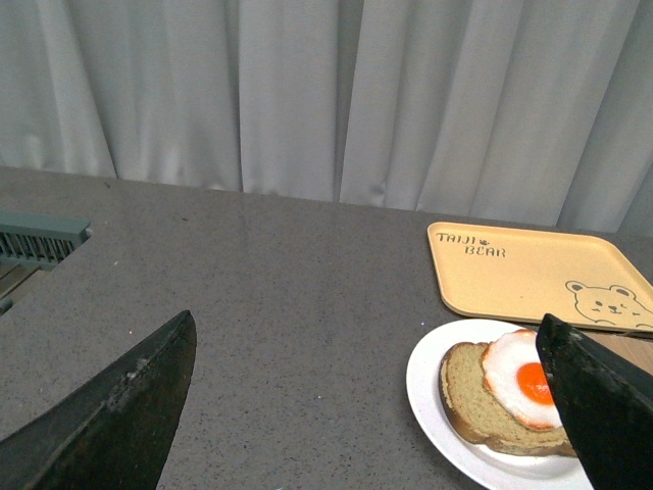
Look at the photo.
Q: Say the depth of the point at (594, 85). Answer in a sentence.
A: The camera is separated from the point at (594, 85) by 23 inches.
Q: Compute the depth of the point at (533, 56) in camera coordinates. Answer in a sentence.
A: The distance between the camera and the point at (533, 56) comes out to 23 inches.
Q: Give me the range from the camera to the point at (560, 382). Answer in a sentence.
A: The point at (560, 382) appears at a camera distance of 4 inches.
Q: How far into the scene is the point at (181, 20), counting from the camera? Answer in a sentence.
A: The distance from the camera to the point at (181, 20) is 24 inches.
Q: Work out which of the point at (143, 101) and the point at (554, 60) is closer to the camera. Answer in a sentence.
A: Of the point at (554, 60) and the point at (143, 101), the one nearer the lens is the point at (554, 60).
Q: depth from camera for the point at (415, 195)
Answer in a sentence.
A: The distance from the camera to the point at (415, 195) is 29 inches.
Q: How far from the point at (533, 56) is the point at (143, 101)? Answer in a sentence.
A: The actual distance between the point at (143, 101) and the point at (533, 56) is close to 25 inches.
